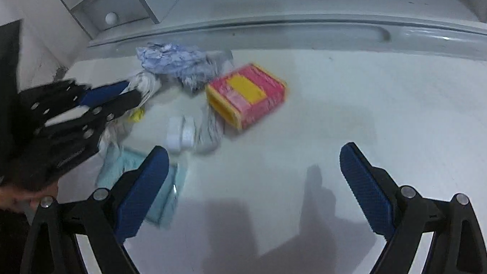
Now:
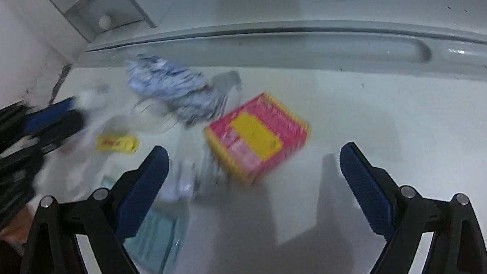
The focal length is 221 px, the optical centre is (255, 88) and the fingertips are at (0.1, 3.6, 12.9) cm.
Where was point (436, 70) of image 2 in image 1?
[394, 48]
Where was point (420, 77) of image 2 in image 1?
[380, 53]
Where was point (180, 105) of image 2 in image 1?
[187, 75]
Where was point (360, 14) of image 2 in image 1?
[331, 9]
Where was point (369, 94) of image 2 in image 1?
[336, 64]
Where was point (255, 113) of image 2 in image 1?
[245, 74]
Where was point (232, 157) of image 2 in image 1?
[227, 103]
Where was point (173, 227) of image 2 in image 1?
[174, 173]
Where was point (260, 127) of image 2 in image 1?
[248, 83]
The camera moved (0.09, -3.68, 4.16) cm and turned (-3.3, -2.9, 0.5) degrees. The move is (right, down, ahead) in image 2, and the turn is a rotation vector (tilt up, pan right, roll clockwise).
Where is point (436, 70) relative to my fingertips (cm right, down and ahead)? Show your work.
In image 1: (394, 48)
Lens distortion: too large to triangulate
Depth by eye ≈ 12.7 cm
Right of the camera ≈ 13.9 cm
Down from the camera ≈ -1.3 cm
Offset = (right, down, depth) - fingertips = (13.9, -1.3, 12.7) - (0.1, 3.6, 12.9) = (13.8, -4.9, -0.2) cm
Is that point where the fingertips would close? no
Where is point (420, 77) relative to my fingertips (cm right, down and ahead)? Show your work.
In image 1: (380, 53)
Lens distortion: too large to triangulate
Depth by eye ≈ 13.1 cm
Right of the camera ≈ 12.3 cm
Down from the camera ≈ -0.8 cm
Offset = (right, down, depth) - fingertips = (12.3, -0.8, 13.1) - (0.1, 3.6, 12.9) = (12.2, -4.4, 0.2) cm
Is that point where the fingertips would close? no
